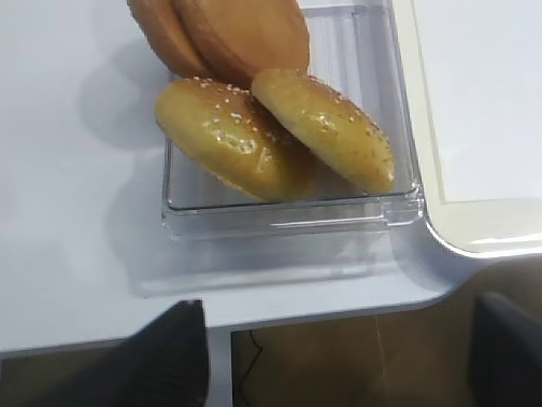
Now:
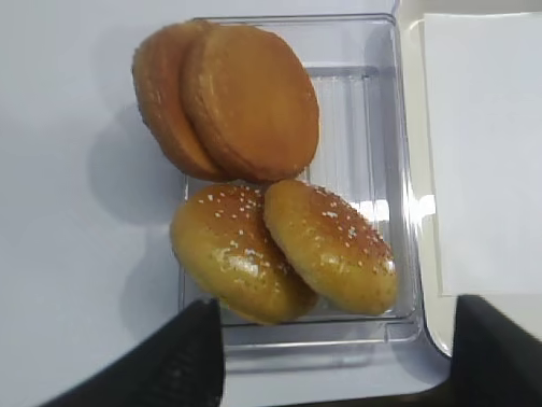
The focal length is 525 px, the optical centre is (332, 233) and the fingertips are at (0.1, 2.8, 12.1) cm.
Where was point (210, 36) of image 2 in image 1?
out of view
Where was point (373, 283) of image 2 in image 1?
[367, 143]
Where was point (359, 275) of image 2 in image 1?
[351, 130]
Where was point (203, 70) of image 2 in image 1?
out of view
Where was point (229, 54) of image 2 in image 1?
out of view
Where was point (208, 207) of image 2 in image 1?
[193, 82]
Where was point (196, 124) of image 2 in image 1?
[183, 15]
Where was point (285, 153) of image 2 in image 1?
[275, 60]
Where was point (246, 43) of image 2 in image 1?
out of view
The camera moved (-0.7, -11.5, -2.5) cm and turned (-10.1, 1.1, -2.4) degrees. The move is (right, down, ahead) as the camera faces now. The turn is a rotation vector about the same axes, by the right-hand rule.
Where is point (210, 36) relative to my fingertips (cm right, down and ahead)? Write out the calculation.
Match in image 1: out of view, so can't triangulate
Depth by eye: about 29.7 cm
Right of the camera = (x - centre x) * depth / focal length = (210 - 332) * 29.7 / 525 = -6.9 cm
Down from the camera = (y - centre y) * depth / focal length = (36 - 233) * 29.7 / 525 = -11.1 cm
From the fingertips = (right, down, depth) - fingertips = (-6.9, -11.1, 29.7) - (0.1, 2.8, 12.1) = (-7.0, -13.9, 17.6) cm
Between the fingers? no
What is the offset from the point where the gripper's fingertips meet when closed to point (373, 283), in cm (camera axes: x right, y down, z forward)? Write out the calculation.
Match in image 1: (367, 143)
Lens distortion: small
Corrected for the turn = (367, 143) rotated by (10.1, -1.1, 2.4) degrees = (364, 45)
Shift in y = 45 - 283 = -238 px
Pixels from centre = 45 - 233 = -188 px
Depth = (focal length * move down - pixels from centre * move ahead) / shift = (525 * (-11.5) - (-188) * (-2.5)) / (-238) = (-6037.5 - 470) / (-238) = -6507.5 / (-238) = 27.3 cm
Right of the camera = (x - centre x) * depth / focal length = (373 - 332) * 27.3 / 525 = 2.1 cm
Down from the camera = (y - centre y) * depth / focal length = (283 - 233) * 27.3 / 525 = 2.6 cm
From the fingertips = (right, down, depth) - fingertips = (2.1, 2.6, 27.3) - (0.1, 2.8, 12.1) = (2.0, -0.2, 15.2) cm
Between the fingers? no
